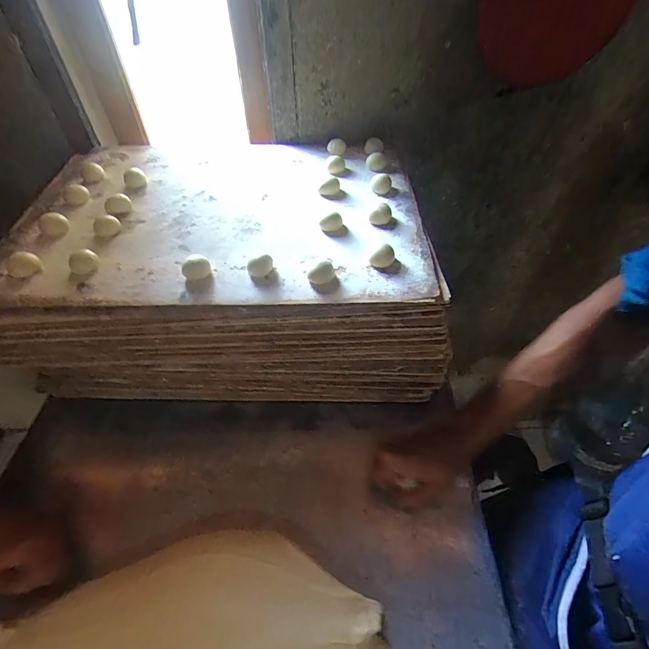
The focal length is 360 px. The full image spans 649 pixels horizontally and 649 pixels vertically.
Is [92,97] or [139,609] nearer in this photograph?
[139,609]

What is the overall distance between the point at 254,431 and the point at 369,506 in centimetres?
18.7

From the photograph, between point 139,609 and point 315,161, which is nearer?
point 139,609

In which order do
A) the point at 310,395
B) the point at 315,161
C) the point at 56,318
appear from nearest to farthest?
the point at 56,318, the point at 310,395, the point at 315,161

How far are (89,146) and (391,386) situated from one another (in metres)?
0.757

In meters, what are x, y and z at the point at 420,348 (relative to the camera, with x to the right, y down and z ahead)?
(0.126, 0.031, 0.477)

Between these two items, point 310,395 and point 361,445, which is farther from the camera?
point 310,395

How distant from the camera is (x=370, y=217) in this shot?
514 mm

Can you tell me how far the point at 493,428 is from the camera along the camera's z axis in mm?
447

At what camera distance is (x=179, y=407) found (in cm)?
56.5

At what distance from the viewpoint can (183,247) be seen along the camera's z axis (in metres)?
0.504

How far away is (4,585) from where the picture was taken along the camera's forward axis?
38.0cm

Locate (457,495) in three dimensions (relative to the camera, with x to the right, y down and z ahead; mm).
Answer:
(163, 210, 447)

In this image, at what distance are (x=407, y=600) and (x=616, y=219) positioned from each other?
3.192 ft

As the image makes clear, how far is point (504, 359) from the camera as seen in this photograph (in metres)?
1.206

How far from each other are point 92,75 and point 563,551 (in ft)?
3.375

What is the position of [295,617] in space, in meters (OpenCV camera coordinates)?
(-0.029, 0.291, 0.362)

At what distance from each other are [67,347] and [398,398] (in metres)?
0.456

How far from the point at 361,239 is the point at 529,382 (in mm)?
277

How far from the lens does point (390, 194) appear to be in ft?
1.903

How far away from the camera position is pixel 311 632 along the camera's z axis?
35.5cm

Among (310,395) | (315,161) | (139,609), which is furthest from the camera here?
(315,161)

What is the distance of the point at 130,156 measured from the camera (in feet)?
2.298
